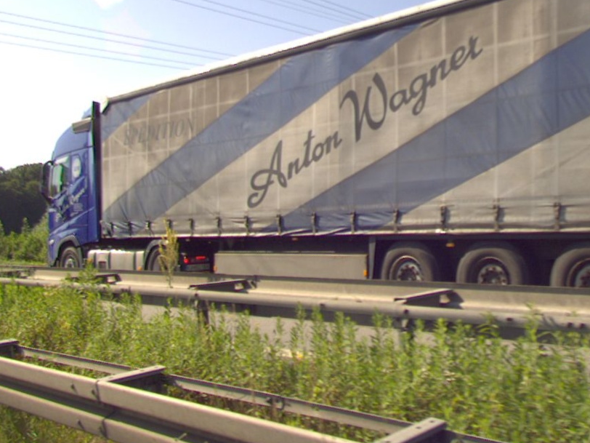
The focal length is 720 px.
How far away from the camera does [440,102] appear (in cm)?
907

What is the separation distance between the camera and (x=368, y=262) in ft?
32.4

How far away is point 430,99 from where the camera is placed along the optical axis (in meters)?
9.16

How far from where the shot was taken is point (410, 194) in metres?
9.35

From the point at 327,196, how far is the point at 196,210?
3017mm

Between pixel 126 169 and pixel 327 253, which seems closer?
pixel 327 253

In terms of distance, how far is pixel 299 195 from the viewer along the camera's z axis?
10887 mm

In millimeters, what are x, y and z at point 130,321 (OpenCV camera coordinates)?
(-2223, 1339, 10195)

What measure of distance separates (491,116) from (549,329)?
219 inches

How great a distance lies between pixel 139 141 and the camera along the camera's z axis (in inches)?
562

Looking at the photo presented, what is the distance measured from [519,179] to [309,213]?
3.51 meters

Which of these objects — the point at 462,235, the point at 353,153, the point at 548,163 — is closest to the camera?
the point at 548,163

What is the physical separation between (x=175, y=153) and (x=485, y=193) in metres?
6.59

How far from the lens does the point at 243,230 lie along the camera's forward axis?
467 inches

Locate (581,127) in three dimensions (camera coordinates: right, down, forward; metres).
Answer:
(3.14, -1.00, 7.65)

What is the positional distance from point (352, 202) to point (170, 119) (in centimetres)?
483

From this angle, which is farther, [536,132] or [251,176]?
[251,176]

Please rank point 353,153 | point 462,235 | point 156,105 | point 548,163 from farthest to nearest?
point 156,105, point 353,153, point 462,235, point 548,163

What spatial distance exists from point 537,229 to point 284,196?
428 centimetres

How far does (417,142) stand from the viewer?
934 centimetres

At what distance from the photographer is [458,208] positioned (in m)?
8.79

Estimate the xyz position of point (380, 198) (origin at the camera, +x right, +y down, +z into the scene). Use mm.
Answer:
(1156, -307, 9717)

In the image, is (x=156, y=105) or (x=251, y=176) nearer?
(x=251, y=176)
